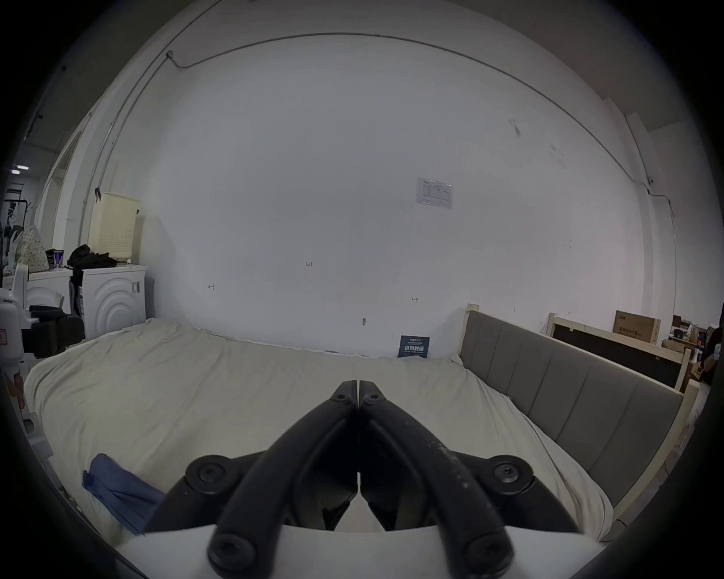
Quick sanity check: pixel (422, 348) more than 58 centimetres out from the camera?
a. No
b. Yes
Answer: b
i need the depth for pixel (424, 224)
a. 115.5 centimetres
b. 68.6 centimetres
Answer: a
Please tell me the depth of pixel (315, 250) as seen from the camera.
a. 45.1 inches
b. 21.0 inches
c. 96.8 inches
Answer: a
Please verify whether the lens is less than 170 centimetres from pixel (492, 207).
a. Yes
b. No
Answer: a
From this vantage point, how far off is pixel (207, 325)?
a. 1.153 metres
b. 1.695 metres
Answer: a
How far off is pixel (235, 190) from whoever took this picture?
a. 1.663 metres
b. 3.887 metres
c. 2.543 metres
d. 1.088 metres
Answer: d
